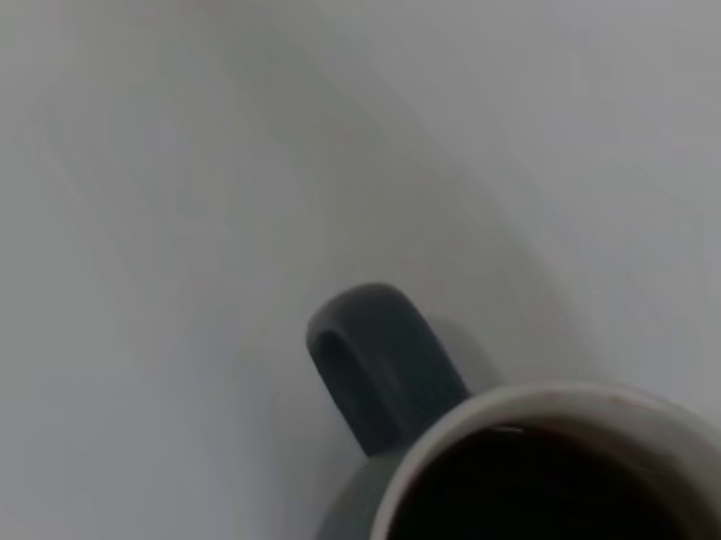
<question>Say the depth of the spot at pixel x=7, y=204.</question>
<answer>31.3 centimeters</answer>
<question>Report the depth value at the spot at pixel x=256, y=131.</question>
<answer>32.9 centimeters</answer>
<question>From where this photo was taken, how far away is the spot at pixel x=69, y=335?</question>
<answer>30.3 centimeters</answer>
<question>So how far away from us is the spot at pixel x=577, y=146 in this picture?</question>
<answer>34.0 centimeters</answer>
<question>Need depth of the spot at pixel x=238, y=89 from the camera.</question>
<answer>33.3 centimeters</answer>
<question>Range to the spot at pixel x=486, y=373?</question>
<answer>31.5 centimeters</answer>
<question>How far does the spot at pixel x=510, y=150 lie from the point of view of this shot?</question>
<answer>33.7 centimeters</answer>
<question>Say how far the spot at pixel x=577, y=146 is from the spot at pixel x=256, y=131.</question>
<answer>8.9 centimeters</answer>
